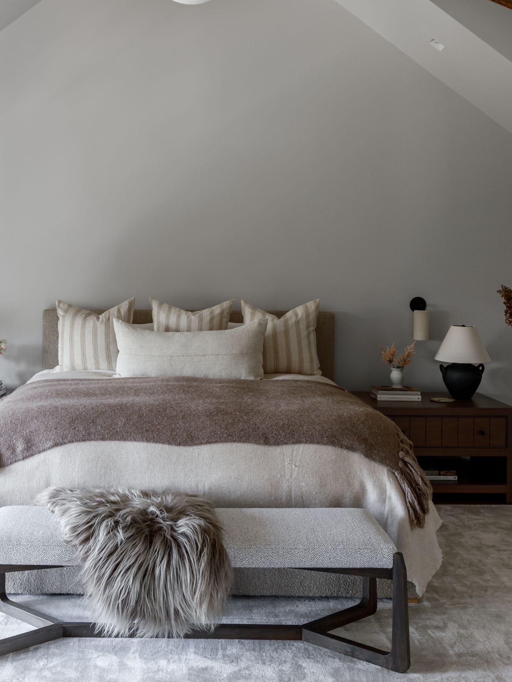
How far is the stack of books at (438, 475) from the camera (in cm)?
366.8
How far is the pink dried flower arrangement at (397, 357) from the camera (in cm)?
396.9
